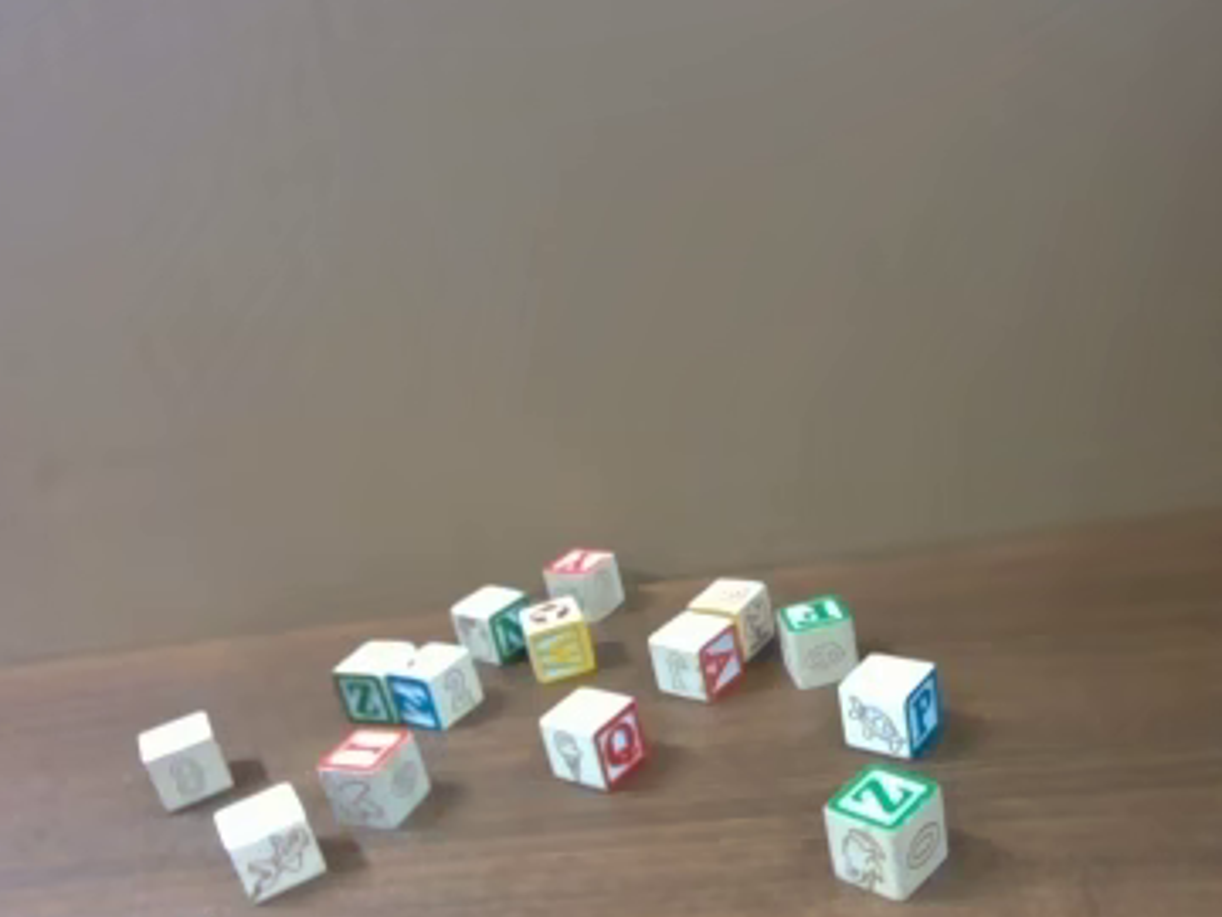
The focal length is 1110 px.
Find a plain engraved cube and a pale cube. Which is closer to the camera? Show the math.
Plain engraved cube: at (884, 810), depth ≈ 37.2 cm
Pale cube: at (273, 847), depth ≈ 42.5 cm
Depths: 37.2 < 42.5
Closer: plain engraved cube
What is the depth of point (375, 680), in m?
0.54
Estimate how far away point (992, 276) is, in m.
0.57
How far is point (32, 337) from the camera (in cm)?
60.6
